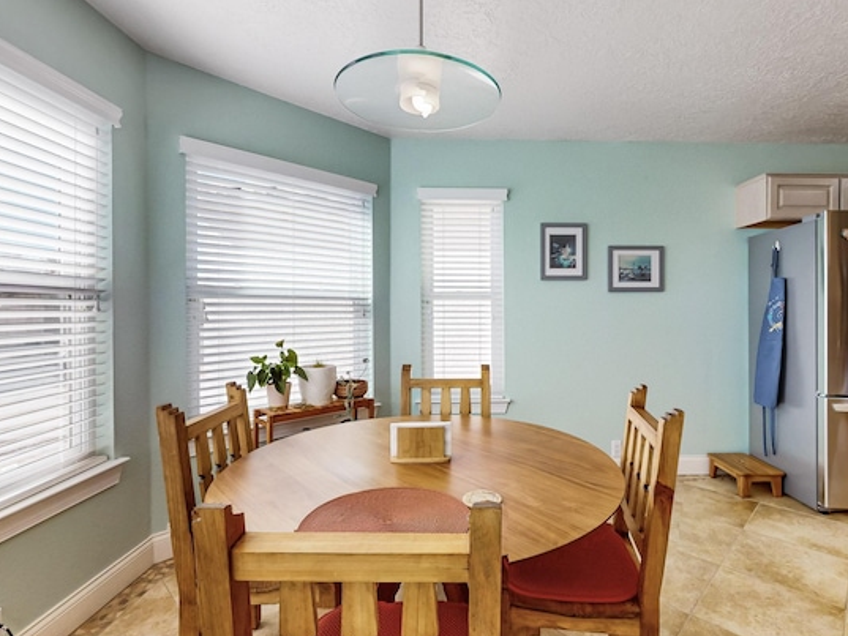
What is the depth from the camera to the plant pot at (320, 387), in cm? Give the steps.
Edges: (317, 364), (317, 406)
Actual span parallel to the image plane ≈ 23.4 cm
Span in the image = 406 - 364 = 42 px
Focal length ≈ 430 px
Depth = focal length × actual span / span in the image = 430 × 23.4 / 42 = 239.6 cm
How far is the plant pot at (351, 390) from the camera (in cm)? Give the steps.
Edges: (334, 389), (368, 388)
Actual span parallel to the image plane ≈ 20.3 cm
Span in the image = √((368 - 334)² + (389 - 388)²) = 34 px
Depth = focal length × actual span / span in the image = 430 × 20.3 / 34 = 256.7 cm
